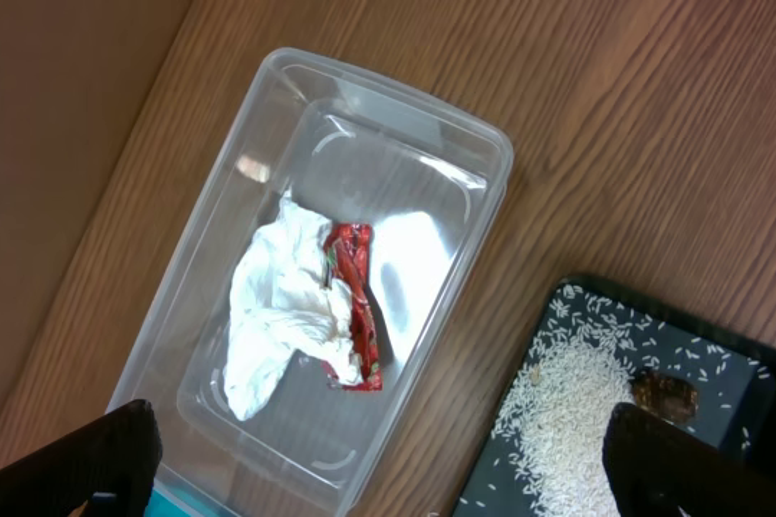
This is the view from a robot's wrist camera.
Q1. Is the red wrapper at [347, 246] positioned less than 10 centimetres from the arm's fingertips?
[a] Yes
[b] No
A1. b

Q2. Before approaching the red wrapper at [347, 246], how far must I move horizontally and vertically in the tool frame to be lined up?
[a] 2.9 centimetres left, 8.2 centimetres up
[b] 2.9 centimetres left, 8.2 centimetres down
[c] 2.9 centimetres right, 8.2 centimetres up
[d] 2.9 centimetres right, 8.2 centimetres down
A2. b

